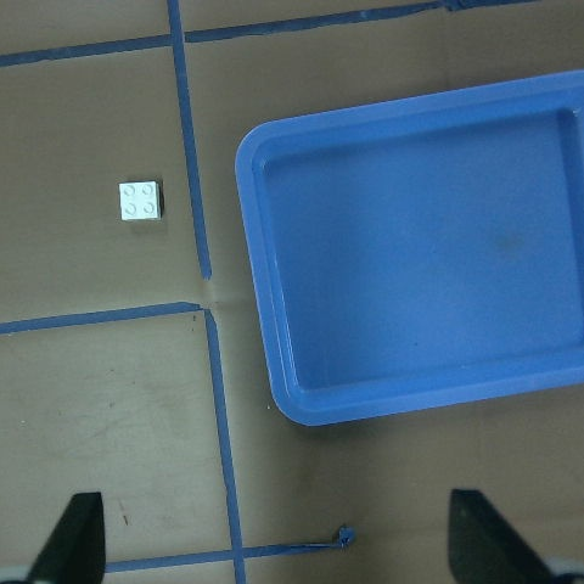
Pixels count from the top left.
What is the projected distance from the fingertips to the tray located at (439, 243) along the approach direction (centimetres)?
=> Approx. 36.1 cm.
If the gripper were to line up with the tray located at (439, 243), would it shift left or right?
=> I'd say right.
In the wrist camera's image, what's the vertical gap between the tray located at (439, 243) and the gripper's pointing direction (centimetres)?
=> Just 6.3 cm up.
